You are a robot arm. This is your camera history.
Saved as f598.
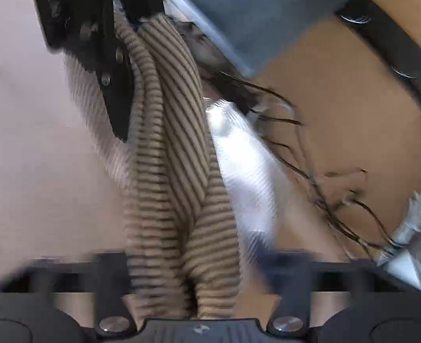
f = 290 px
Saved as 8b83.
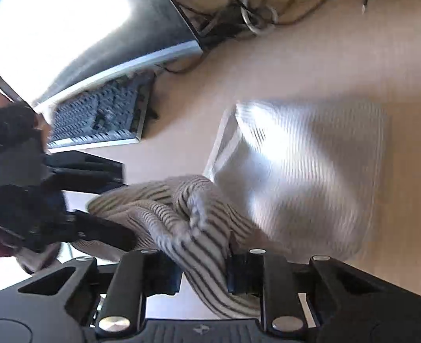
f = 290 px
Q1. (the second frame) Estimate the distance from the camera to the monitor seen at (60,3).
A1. 37.3 centimeters

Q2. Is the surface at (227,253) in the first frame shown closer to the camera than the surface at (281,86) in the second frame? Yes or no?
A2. yes

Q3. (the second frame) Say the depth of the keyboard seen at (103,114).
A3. 56.1 centimeters

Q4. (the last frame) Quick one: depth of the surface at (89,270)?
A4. 8.1 centimeters

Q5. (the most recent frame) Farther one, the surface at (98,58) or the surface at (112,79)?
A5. the surface at (112,79)

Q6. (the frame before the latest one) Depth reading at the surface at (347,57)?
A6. 51.6 centimeters

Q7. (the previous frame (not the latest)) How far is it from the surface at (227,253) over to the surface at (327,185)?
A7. 47.0 centimeters

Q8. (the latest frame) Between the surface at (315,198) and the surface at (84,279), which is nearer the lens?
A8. the surface at (84,279)

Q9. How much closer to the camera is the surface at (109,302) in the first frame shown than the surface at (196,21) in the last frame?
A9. 51.4 centimeters

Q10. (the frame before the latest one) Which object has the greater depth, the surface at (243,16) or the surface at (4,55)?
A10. the surface at (243,16)

